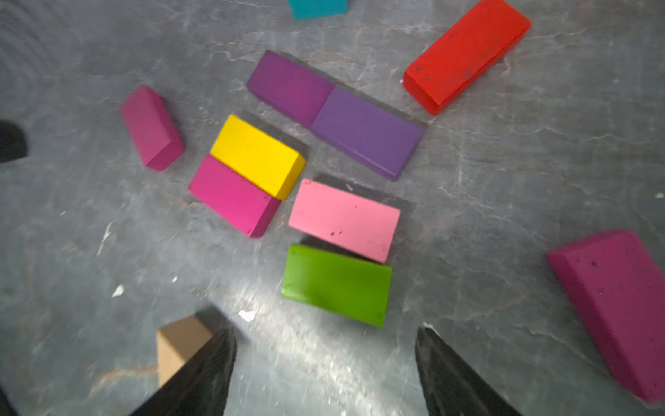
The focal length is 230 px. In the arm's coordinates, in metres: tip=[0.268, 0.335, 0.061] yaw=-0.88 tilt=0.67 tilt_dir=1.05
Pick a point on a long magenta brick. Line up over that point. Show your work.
Long magenta brick: at (151, 127)
Going straight down, the gripper lands at: (343, 316)
Gap right in the picture ≈ -0.148 m
Gap up in the picture ≈ 0.119 m
Picture right, in the arm's axes = (cos(yaw), sin(yaw)) = (cos(-0.88), sin(-0.88)) = (0.637, -0.771)
Picture up, in the arm's axes = (-sin(yaw), cos(yaw)) = (0.771, 0.637)
Move = gap right × picture right + gap up × picture up = -0.148 × (0.637, -0.771) + 0.119 × (0.771, 0.637) = (-0.003, 0.190) m
New position = tip + move = (0.268, 0.335) + (-0.003, 0.190) = (0.265, 0.525) m
Distance to move = √((-0.003)² + 0.190²) = 0.190 m
Lined up to begin with (within 0.02 m)? 0.190 ≥ 0.02, so no
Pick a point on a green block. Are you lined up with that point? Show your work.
Green block: at (340, 283)
Going straight down, the gripper lands at: (343, 316)
Gap right in the picture ≈ -0.002 m
Gap up in the picture ≈ 0.016 m
Picture right, in the arm's axes = (cos(yaw), sin(yaw)) = (cos(-0.88), sin(-0.88)) = (0.637, -0.771)
Picture up, in the arm's axes = (-sin(yaw), cos(yaw)) = (0.771, 0.637)
Move = gap right × picture right + gap up × picture up = -0.002 × (0.637, -0.771) + 0.016 × (0.771, 0.637) = (0.011, 0.012) m
New position = tip + move = (0.268, 0.335) + (0.011, 0.012) = (0.279, 0.347) m
Distance to move = √(0.011² + 0.012²) = 0.016 m
Lined up (within 0.02 m)? 0.016 < 0.02, so yes
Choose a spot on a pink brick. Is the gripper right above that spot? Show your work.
Pink brick: at (343, 218)
Going straight down, the gripper lands at: (343, 316)
Gap right in the picture ≈ 0.000 m
Gap up in the picture ≈ 0.050 m
Picture right, in the arm's axes = (cos(yaw), sin(yaw)) = (cos(-0.88), sin(-0.88)) = (0.637, -0.771)
Picture up, in the arm's axes = (-sin(yaw), cos(yaw)) = (0.771, 0.637)
Move = gap right × picture right + gap up × picture up = 0.000 × (0.637, -0.771) + 0.050 × (0.771, 0.637) = (0.039, 0.032) m
New position = tip + move = (0.268, 0.335) + (0.039, 0.032) = (0.307, 0.367) m
Distance to move = √(0.039² + 0.032²) = 0.050 m
Lined up (within 0.02 m)? 0.050 ≥ 0.02, so no
